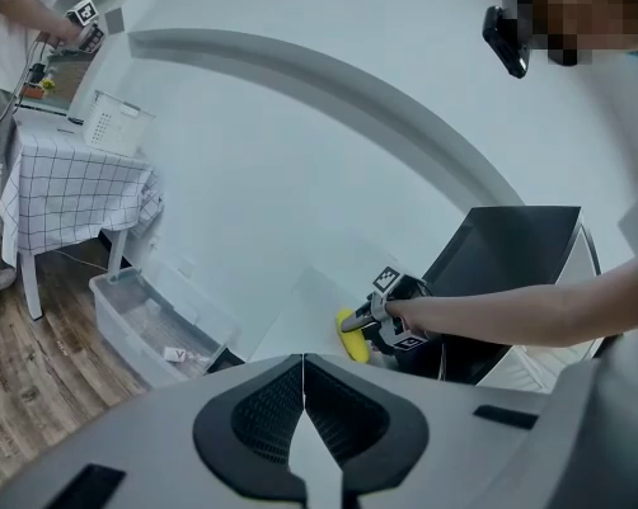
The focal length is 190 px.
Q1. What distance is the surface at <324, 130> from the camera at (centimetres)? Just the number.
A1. 71.8

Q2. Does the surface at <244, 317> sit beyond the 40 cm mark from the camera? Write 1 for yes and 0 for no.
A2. 1

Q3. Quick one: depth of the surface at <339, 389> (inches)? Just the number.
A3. 2.9

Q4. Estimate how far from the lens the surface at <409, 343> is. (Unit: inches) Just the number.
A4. 12.3

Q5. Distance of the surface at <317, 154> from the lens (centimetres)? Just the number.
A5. 73.6

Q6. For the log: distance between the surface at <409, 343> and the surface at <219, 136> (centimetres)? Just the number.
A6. 103.4

